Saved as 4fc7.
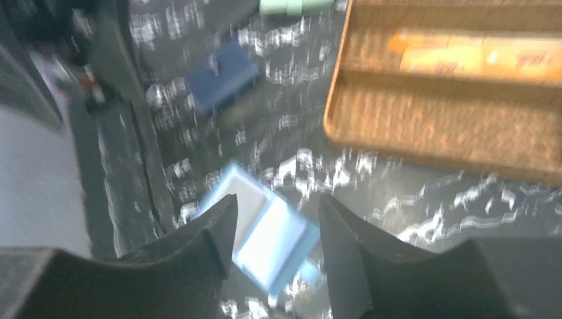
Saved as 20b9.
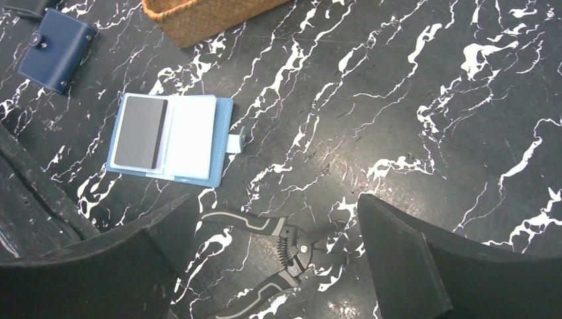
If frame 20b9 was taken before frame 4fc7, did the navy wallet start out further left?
yes

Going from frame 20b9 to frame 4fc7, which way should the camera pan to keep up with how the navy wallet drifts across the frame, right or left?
right

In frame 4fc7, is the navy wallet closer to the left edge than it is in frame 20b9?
no

